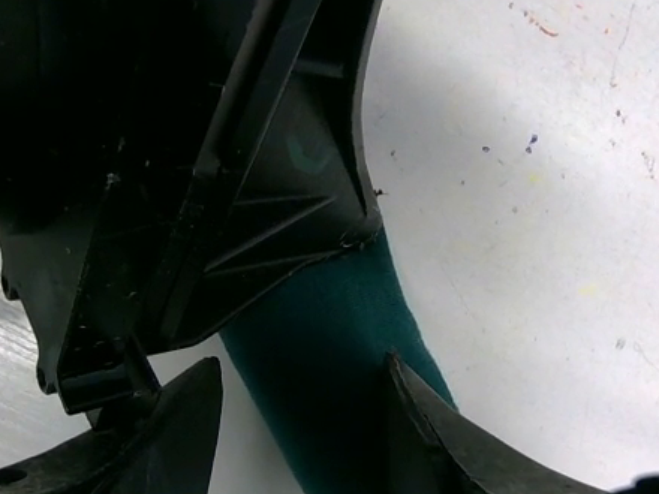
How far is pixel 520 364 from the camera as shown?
0.194 meters

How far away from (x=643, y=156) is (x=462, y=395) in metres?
0.101

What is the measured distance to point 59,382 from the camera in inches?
3.37

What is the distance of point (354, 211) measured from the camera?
144 mm

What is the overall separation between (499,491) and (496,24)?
0.536 feet

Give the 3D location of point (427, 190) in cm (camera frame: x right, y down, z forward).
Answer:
(3.0, -1.7, 18.5)

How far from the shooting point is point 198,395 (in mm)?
126

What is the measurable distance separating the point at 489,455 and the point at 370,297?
0.077 m

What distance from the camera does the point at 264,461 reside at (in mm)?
177

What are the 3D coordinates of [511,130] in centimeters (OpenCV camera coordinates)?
(5.8, -3.7, 19.1)

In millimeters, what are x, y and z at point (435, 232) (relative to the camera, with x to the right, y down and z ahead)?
(33, -4, 186)

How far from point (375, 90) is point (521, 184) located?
0.185 ft

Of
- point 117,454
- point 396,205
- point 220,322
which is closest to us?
point 117,454

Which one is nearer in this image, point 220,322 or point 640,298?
point 220,322

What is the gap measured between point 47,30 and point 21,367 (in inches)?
5.11

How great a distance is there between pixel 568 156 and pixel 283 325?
11.3cm

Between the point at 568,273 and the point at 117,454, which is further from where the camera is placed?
the point at 568,273

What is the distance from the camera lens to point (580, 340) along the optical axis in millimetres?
198

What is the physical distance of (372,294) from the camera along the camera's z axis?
0.509 feet

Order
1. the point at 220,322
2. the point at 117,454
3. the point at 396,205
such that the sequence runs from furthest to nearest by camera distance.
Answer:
the point at 396,205 → the point at 220,322 → the point at 117,454

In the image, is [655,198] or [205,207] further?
[655,198]

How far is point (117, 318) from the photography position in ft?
0.282

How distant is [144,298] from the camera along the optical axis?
0.290 feet
